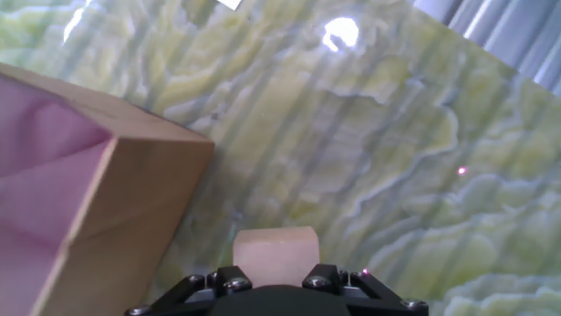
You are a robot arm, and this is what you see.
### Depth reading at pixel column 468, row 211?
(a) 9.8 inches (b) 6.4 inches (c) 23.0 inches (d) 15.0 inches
(d)

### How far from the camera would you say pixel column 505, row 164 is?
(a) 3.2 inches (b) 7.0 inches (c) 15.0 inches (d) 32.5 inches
(c)

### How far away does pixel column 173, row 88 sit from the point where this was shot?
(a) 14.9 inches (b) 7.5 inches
(a)

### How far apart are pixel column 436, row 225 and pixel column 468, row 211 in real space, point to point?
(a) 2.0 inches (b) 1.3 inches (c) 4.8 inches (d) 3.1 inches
(b)

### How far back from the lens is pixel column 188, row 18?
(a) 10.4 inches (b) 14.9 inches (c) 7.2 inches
(b)

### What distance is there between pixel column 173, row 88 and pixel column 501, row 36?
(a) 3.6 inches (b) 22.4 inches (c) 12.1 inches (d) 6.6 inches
(c)

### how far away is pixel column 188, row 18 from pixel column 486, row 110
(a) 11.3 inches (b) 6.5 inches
(a)

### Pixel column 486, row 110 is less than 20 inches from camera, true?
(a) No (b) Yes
(b)

